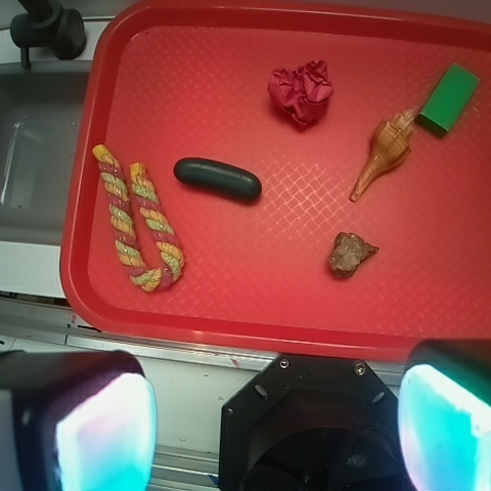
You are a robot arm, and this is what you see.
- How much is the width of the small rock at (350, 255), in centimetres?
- ~3.4 centimetres
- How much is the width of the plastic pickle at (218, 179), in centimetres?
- ~2.4 centimetres
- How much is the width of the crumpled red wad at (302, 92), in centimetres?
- ~4.7 centimetres
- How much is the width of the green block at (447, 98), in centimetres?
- ~2.9 centimetres
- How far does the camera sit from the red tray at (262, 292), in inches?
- ~11.0 inches
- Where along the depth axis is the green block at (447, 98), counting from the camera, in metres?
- ~0.275 metres
